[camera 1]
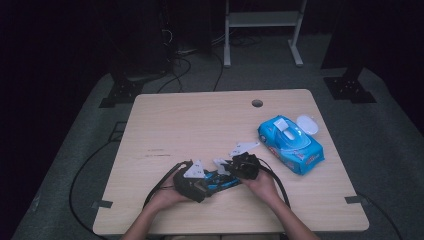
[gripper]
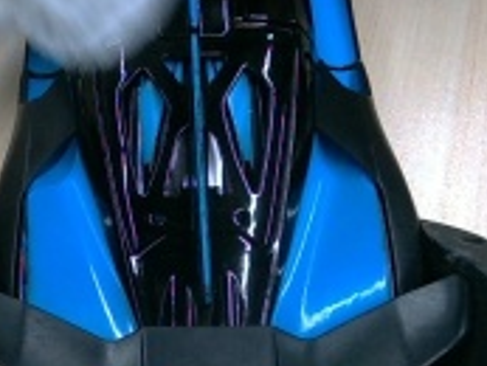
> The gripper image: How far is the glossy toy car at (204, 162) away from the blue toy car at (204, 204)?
6 millimeters
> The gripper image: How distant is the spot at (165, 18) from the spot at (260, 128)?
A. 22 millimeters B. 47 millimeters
A. 22 millimeters
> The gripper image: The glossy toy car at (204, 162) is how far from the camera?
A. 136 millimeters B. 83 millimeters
B. 83 millimeters
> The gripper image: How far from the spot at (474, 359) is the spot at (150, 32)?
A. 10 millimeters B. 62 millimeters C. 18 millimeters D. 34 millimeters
B. 62 millimeters
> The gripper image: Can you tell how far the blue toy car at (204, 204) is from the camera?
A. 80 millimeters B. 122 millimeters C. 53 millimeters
A. 80 millimeters
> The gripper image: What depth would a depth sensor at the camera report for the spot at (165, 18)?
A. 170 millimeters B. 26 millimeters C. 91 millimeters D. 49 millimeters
C. 91 millimeters
